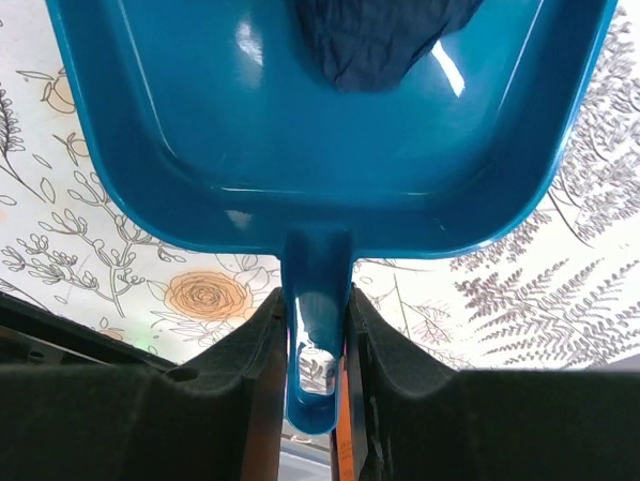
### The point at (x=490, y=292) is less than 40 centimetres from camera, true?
yes

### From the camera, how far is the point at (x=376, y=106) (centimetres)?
12.1

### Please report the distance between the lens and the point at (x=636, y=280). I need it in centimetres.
21.2

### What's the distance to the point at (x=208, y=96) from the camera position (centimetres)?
12.1

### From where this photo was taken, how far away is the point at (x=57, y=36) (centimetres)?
9.2

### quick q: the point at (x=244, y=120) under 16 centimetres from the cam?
yes

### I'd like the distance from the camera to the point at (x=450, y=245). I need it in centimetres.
11.6

